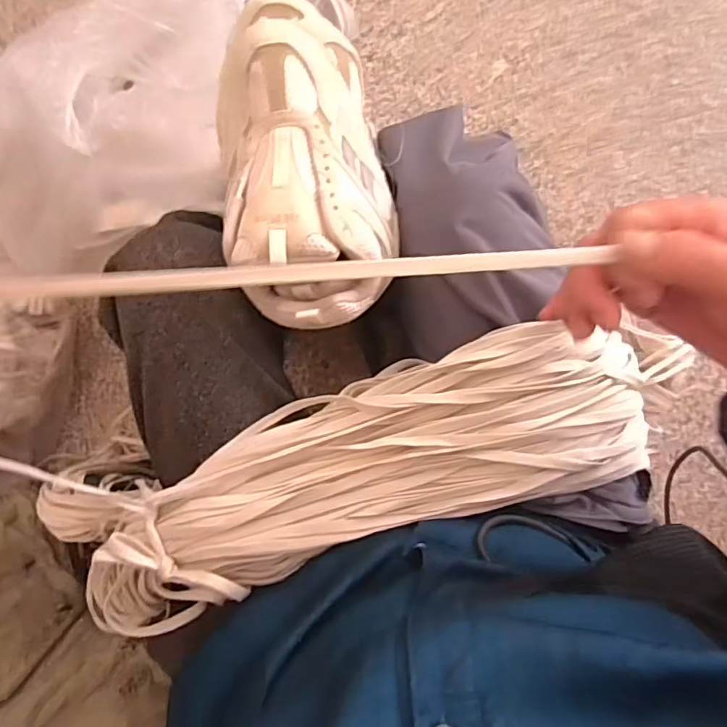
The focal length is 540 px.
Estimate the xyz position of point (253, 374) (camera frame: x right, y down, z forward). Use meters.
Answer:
(-0.084, 0.009, 0.415)

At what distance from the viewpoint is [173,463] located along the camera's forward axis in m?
0.416

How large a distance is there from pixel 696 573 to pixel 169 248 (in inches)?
16.43

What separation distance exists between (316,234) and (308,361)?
1.639 feet

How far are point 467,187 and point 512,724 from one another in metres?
0.326

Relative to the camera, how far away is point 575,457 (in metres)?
0.366

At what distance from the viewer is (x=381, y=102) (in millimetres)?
868

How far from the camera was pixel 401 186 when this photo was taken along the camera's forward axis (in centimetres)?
43.4

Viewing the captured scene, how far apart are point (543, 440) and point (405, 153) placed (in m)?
0.257

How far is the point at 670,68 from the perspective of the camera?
0.873 metres

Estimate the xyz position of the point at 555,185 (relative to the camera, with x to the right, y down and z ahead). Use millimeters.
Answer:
(309, -286, 871)

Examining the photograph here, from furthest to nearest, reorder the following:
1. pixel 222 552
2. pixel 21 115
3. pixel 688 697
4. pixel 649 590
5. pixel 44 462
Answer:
pixel 44 462 → pixel 21 115 → pixel 222 552 → pixel 649 590 → pixel 688 697

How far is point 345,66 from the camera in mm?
452

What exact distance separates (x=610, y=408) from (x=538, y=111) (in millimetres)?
660

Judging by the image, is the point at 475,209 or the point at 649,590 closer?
the point at 649,590

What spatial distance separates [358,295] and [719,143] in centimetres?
78.2

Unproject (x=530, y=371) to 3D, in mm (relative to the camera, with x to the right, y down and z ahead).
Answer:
(114, 5, 368)

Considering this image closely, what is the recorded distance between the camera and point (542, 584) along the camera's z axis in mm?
322

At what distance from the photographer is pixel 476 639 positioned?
0.227 meters

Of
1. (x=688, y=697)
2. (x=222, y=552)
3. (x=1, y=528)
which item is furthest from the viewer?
(x=1, y=528)

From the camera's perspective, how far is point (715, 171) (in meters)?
0.844

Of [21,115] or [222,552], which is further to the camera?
[21,115]

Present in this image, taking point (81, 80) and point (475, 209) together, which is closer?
point (475, 209)
